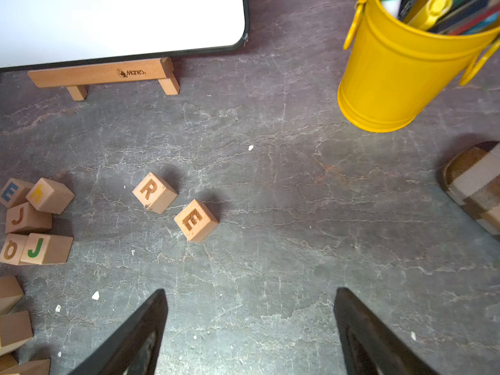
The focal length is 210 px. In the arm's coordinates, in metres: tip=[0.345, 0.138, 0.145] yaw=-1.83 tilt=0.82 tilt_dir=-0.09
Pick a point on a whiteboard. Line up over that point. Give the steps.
Whiteboard: pixel (7, 34)
Where the gripper would land: (272, 282)
Error right in the image ≈ -0.314 m
Error up in the image ≈ 0.265 m
Image right, in the arm's axes = (cos(yaw), sin(yaw)) = (cos(-1.83), sin(-1.83)) = (-0.256, -0.967)
Image up, in the arm's axes = (-sin(yaw), cos(yaw)) = (0.967, -0.256)
Move = error right * image right + error up * image up = -0.314 * (-0.256, -0.967) + 0.265 * (0.967, -0.256) = (0.337, 0.236) m
Target = tip + move = (0.345, 0.138) + (0.337, 0.236) = (0.682, 0.374) m
Distance to move = sqrt(0.337^2 + 0.236^2) = 0.411 m
Lined up already (within 0.02 m)? 0.411 >= 0.02, so no
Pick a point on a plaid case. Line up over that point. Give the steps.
Plaid case: pixel (497, 181)
Where the gripper would land: (272, 282)
Error right in the image ≈ 0.196 m
Error up in the image ≈ 0.079 m
Image right, in the arm's axes = (cos(yaw), sin(yaw)) = (cos(-1.83), sin(-1.83)) = (-0.256, -0.967)
Image up, in the arm's axes = (-sin(yaw), cos(yaw)) = (0.967, -0.256)
Move = error right * image right + error up * image up = 0.196 * (-0.256, -0.967) + 0.079 * (0.967, -0.256) = (0.026, -0.210) m
Target = tip + move = (0.345, 0.138) + (0.026, -0.210) = (0.371, -0.072) m
Distance to move = sqrt(0.026^2 + (-0.210)^2) = 0.212 m
Lined up already (within 0.02 m)? 0.212 >= 0.02, so no
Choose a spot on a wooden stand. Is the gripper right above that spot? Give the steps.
Wooden stand: pixel (74, 77)
Where the gripper would land: (272, 282)
Error right in the image ≈ -0.240 m
Error up in the image ≈ 0.224 m
Image right, in the arm's axes = (cos(yaw), sin(yaw)) = (cos(-1.83), sin(-1.83)) = (-0.256, -0.967)
Image up, in the arm's axes = (-sin(yaw), cos(yaw)) = (0.967, -0.256)
Move = error right * image right + error up * image up = -0.240 * (-0.256, -0.967) + 0.224 * (0.967, -0.256) = (0.278, 0.175) m
Target = tip + move = (0.345, 0.138) + (0.278, 0.175) = (0.623, 0.313) m
Distance to move = sqrt(0.278^2 + 0.175^2) = 0.328 m
Lined up (within 0.02 m)? 0.328 >= 0.02, so no
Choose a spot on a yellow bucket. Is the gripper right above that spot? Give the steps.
Yellow bucket: pixel (405, 61)
Where the gripper would land: (272, 282)
Error right in the image ≈ 0.113 m
Error up in the image ≈ 0.151 m
Image right, in the arm's axes = (cos(yaw), sin(yaw)) = (cos(-1.83), sin(-1.83)) = (-0.256, -0.967)
Image up, in the arm's axes = (-sin(yaw), cos(yaw)) = (0.967, -0.256)
Move = error right * image right + error up * image up = 0.113 * (-0.256, -0.967) + 0.151 * (0.967, -0.256) = (0.117, -0.148) m
Target = tip + move = (0.345, 0.138) + (0.117, -0.148) = (0.462, -0.010) m
Distance to move = sqrt(0.117^2 + (-0.148)^2) = 0.189 m
Lined up (within 0.02 m)? 0.189 >= 0.02, so no
